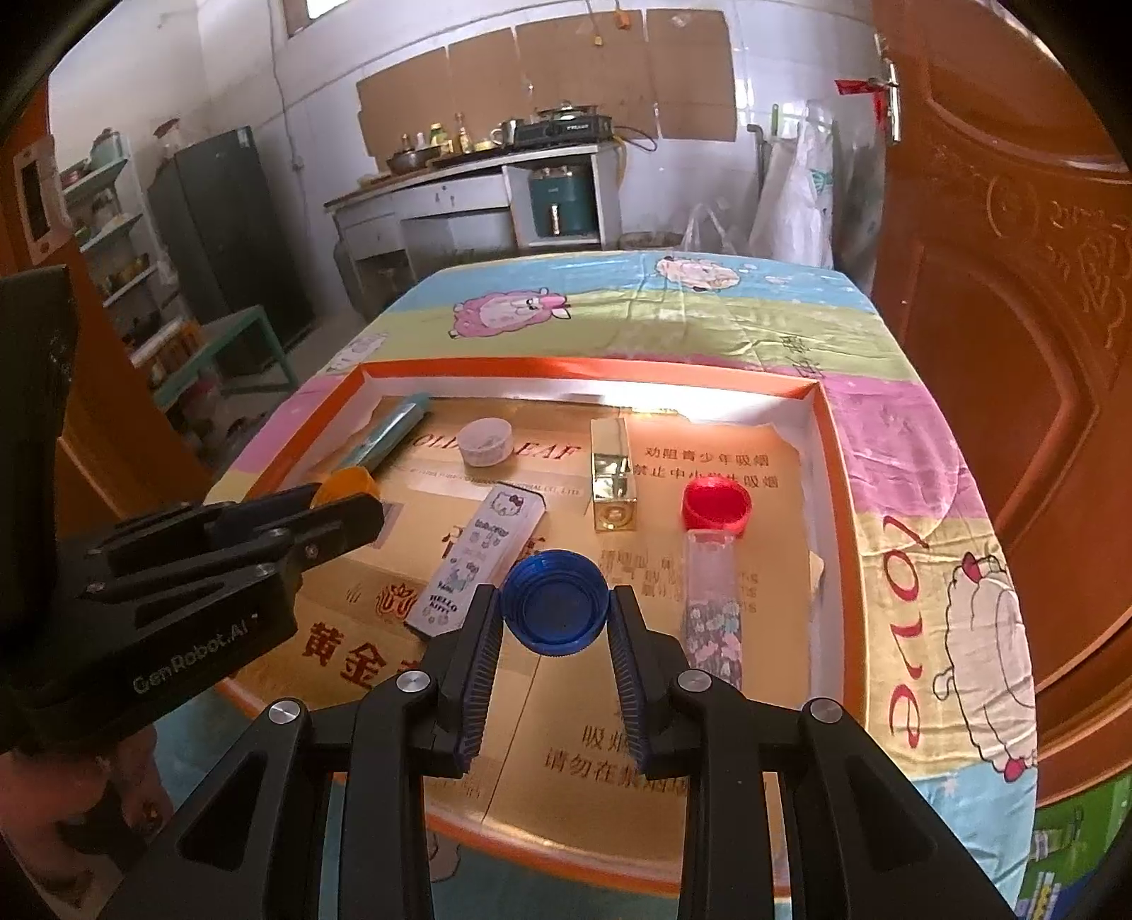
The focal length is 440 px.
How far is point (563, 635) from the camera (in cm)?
11.5
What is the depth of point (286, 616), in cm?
8.4
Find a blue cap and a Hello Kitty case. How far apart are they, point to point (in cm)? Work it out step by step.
Blue cap: pixel (556, 602), depth ≈ 11.9 cm
Hello Kitty case: pixel (481, 558), depth ≈ 17.5 cm
Offset in the image plane ≈ 3.1 cm
Depth offset = 17.5 - 11.9 = 5.6 cm
Total distance = √(offset in the image plane² + depth offset²) = √(3.1² + 5.6²) = 6.4 cm
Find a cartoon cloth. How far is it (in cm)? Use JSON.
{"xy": [637, 311], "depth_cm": 34.3}
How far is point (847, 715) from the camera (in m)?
0.061
